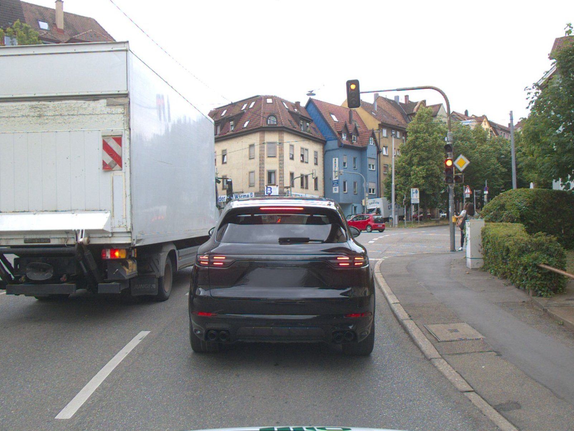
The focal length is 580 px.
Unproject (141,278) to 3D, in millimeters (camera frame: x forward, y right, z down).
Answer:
(8850, -2238, 924)

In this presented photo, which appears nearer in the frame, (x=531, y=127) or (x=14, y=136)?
(x=14, y=136)

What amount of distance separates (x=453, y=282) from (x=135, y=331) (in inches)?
245

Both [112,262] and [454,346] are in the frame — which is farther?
[112,262]

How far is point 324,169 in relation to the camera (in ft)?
259

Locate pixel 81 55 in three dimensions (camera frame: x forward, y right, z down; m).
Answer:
(7.25, -2.59, -1.93)

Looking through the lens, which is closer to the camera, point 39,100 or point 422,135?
point 39,100

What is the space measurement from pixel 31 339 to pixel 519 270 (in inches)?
293

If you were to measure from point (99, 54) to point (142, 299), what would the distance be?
149 inches

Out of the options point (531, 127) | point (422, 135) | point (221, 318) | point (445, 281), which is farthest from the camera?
point (422, 135)

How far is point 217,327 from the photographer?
5.63 metres

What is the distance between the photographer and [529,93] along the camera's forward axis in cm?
1639

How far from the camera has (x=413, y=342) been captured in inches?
274

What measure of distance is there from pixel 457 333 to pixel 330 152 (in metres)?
72.5

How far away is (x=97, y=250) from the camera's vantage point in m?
8.20

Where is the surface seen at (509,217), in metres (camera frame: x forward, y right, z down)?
(15.53, 5.92, 0.04)

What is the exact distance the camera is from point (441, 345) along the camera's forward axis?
6451 mm

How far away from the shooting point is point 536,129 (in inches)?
683

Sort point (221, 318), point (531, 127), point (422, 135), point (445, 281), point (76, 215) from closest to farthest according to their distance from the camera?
point (221, 318), point (76, 215), point (445, 281), point (531, 127), point (422, 135)

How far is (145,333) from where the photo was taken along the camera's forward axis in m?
7.11

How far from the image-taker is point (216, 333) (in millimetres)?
5568

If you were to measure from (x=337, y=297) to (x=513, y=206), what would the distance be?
38.2 ft

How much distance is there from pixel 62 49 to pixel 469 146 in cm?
6577
